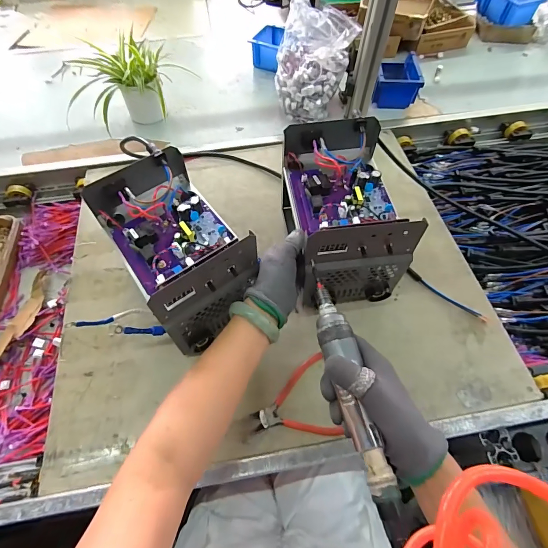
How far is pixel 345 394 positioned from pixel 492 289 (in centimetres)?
45.9

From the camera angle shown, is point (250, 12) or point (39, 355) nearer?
point (39, 355)

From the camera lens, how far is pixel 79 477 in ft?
1.555

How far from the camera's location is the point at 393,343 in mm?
562

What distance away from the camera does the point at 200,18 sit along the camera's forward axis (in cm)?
120.9

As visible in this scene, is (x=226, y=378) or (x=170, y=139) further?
(x=170, y=139)

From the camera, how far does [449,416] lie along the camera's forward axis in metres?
0.504

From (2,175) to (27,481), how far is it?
594 mm

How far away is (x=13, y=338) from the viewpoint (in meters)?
0.611

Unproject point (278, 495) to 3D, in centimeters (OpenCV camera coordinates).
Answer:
(0.6, 35.4, 58.1)

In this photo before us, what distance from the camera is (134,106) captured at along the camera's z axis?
0.749 meters

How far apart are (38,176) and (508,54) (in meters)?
1.279

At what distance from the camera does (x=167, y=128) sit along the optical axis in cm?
78.9

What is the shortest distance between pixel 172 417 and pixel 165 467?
0.040m

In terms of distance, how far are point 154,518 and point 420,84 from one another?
901 mm

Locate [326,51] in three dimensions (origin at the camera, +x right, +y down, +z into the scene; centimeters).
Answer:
(10.6, -45.8, 68.5)

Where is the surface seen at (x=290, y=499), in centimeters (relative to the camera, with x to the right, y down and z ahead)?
(2.4, 34.5, 56.0)

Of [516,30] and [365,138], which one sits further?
[516,30]

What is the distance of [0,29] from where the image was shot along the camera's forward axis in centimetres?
117.2

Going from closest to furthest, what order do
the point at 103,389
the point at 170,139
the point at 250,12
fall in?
the point at 103,389, the point at 170,139, the point at 250,12

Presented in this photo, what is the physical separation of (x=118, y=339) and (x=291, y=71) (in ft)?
2.066

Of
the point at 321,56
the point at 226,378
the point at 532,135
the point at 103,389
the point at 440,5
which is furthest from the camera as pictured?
the point at 440,5

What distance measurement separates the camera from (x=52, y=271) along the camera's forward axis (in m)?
0.696
